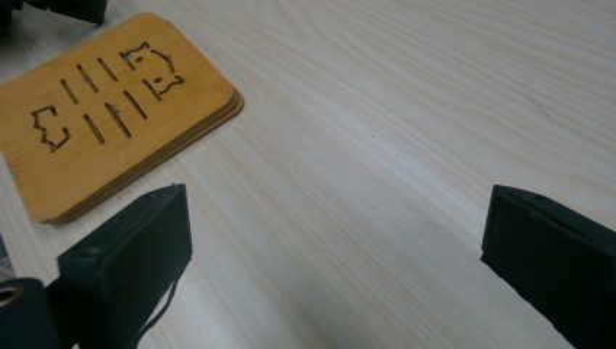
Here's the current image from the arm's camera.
Question: In this picture, how far from the camera is the spot at (353, 304)?
Answer: 15.2 cm

Question: Give the 3D distance separating the spot at (506, 48) and the spot at (353, 304).
Answer: 21.0 cm

Question: What's the camera's distance to the spot at (506, 48)?
Answer: 22.8 cm

Question: Compare the spot at (90, 191) with the spot at (468, 63): which one is closer to the camera?
Answer: The spot at (90, 191)

Question: Which one's further back, the spot at (224, 38) or the spot at (265, 167)?
Answer: The spot at (224, 38)

Question: Compute the depth of the spot at (394, 301) in camera coordinates.
Answer: 15.2 cm

Question: how far the spot at (265, 167) from the spot at (90, 191)
Answer: 10.2 cm

